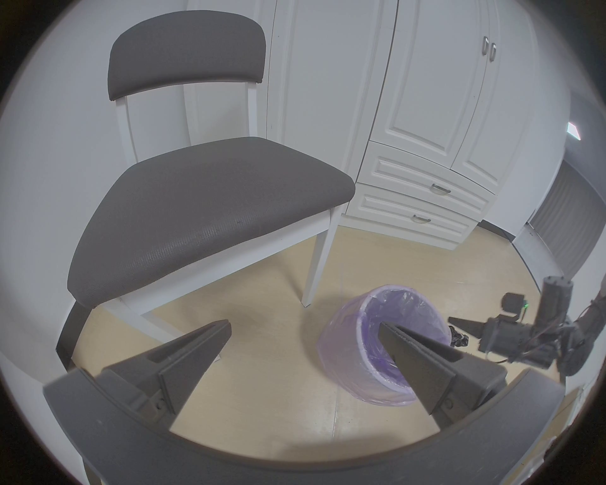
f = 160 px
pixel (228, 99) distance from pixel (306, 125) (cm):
33.6
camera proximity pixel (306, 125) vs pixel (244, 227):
pixel (244, 227)
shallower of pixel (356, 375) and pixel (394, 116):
pixel (356, 375)
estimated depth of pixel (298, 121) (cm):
53.0
